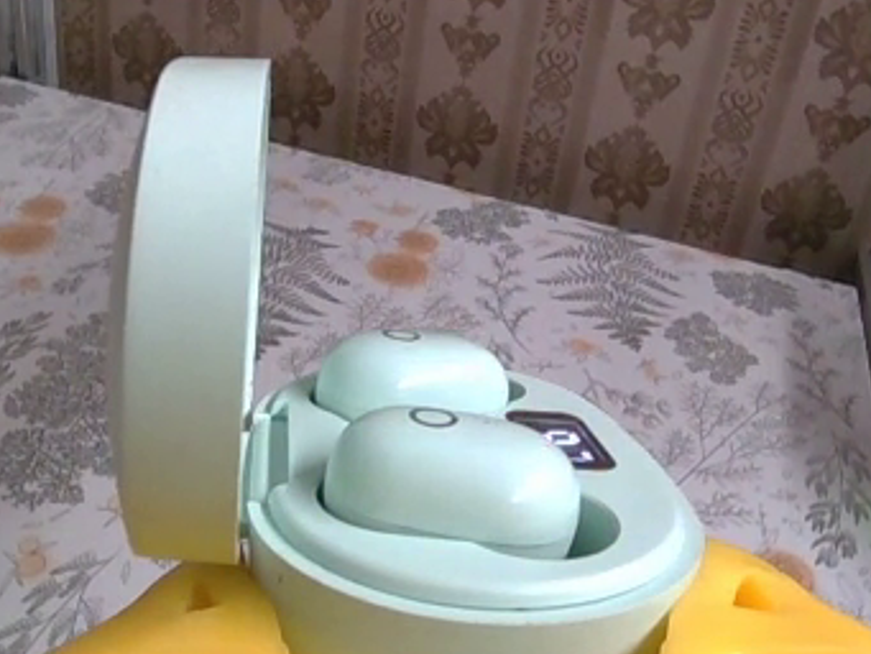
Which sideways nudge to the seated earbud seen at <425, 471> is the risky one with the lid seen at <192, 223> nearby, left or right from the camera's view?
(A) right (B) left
(B) left

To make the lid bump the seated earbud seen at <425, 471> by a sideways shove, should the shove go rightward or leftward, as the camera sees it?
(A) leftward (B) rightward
(B) rightward

